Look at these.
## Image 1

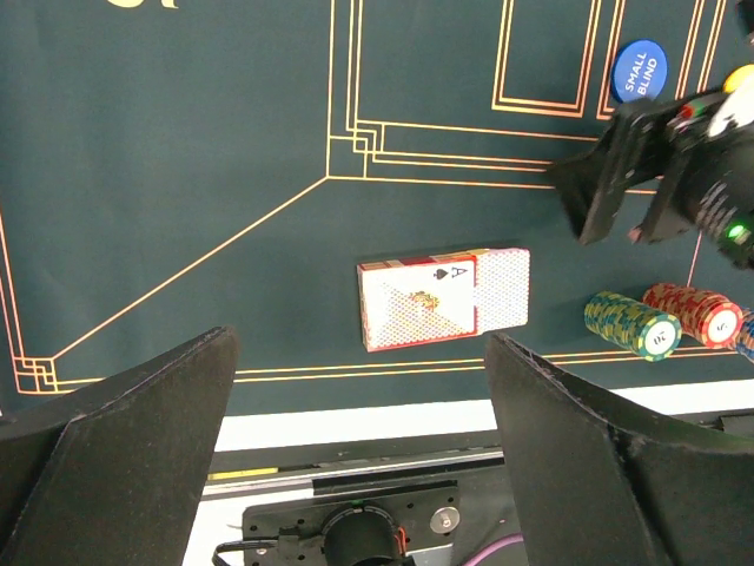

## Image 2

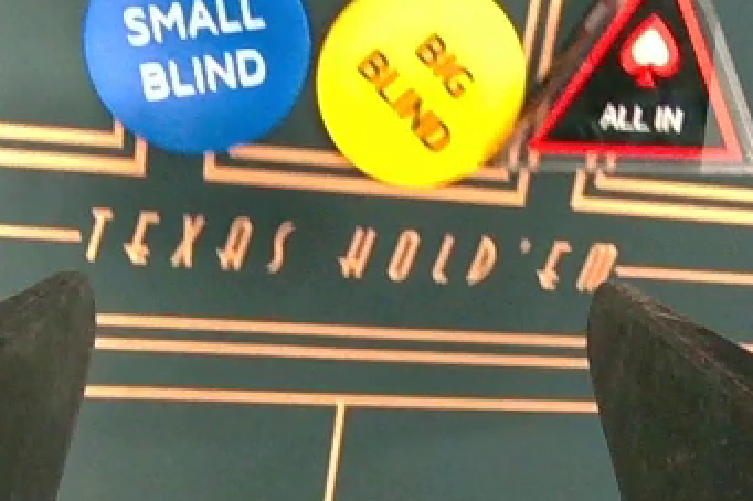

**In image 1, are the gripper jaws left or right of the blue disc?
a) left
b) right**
a) left

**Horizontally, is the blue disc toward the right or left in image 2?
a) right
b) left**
b) left

